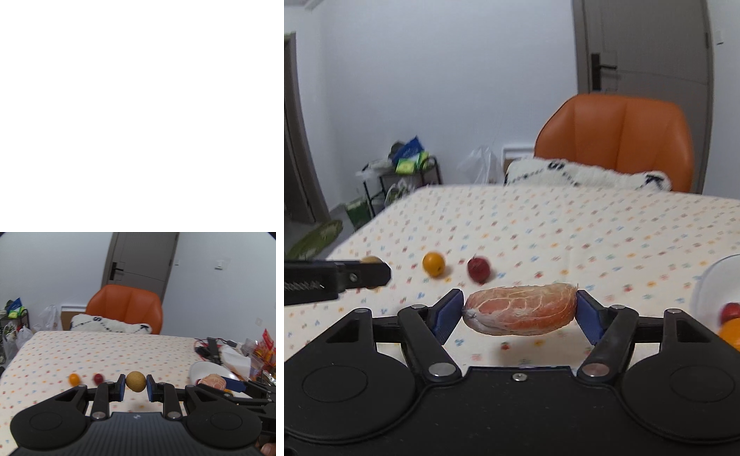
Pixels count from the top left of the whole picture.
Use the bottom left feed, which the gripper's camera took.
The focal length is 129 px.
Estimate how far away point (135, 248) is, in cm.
125.3
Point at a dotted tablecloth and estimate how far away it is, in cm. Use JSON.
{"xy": [103, 352], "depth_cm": 35.3}
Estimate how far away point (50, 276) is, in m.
1.118
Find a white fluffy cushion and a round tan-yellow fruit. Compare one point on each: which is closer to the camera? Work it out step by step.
White fluffy cushion: at (110, 324), depth ≈ 70.5 cm
Round tan-yellow fruit: at (135, 381), depth ≈ 14.8 cm
Compare the depths: 14.8 < 70.5
Closer to the camera: round tan-yellow fruit
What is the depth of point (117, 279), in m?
1.425
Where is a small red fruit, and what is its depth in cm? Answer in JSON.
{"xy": [98, 378], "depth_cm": 24.2}
